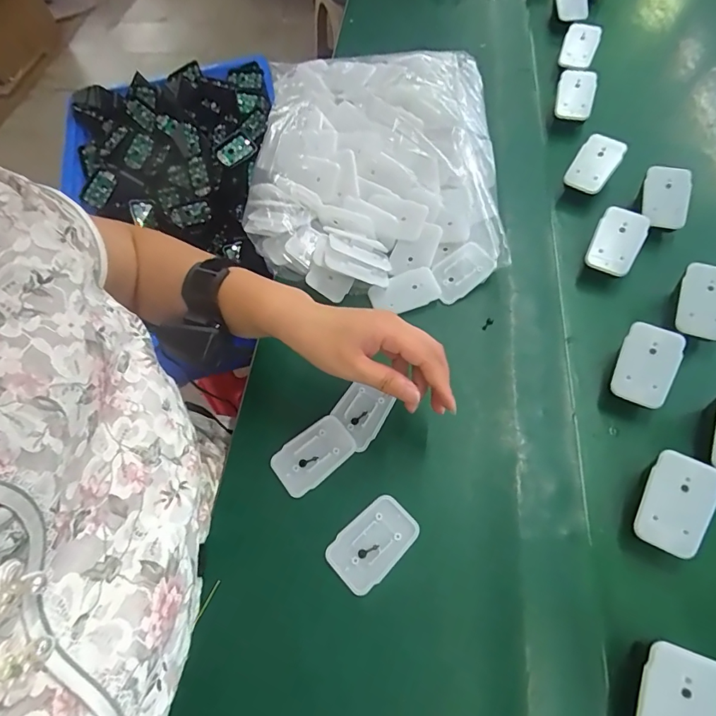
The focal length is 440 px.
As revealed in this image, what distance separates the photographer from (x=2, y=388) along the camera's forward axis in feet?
0.59

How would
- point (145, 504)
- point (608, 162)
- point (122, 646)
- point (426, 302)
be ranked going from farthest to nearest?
point (608, 162) > point (426, 302) > point (145, 504) > point (122, 646)

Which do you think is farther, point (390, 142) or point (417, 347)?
point (390, 142)

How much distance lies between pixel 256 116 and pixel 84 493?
726mm

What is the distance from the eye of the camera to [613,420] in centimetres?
39.1

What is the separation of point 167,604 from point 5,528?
0.09 m

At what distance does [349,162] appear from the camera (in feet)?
1.56

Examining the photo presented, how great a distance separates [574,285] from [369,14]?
0.76 meters

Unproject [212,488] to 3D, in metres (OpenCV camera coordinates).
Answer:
(-0.123, 0.110, 0.377)

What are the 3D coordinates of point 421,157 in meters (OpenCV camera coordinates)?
(0.066, -0.207, 0.459)

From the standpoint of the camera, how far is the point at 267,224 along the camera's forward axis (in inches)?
18.37

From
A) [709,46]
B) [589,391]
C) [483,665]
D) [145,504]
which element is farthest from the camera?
[709,46]

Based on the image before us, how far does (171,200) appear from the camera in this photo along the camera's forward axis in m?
0.73

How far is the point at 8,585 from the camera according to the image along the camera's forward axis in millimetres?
163

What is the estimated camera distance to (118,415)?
0.24 meters

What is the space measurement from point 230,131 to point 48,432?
0.71 meters

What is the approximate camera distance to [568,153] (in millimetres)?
590

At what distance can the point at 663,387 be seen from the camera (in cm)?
36.8

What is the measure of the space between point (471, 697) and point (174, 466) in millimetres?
256

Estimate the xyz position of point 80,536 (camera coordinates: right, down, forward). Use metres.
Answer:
(-0.130, 0.083, 0.208)

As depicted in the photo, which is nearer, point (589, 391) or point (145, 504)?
point (145, 504)

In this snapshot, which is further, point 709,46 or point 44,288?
point 709,46

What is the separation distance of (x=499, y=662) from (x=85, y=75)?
2.40 meters
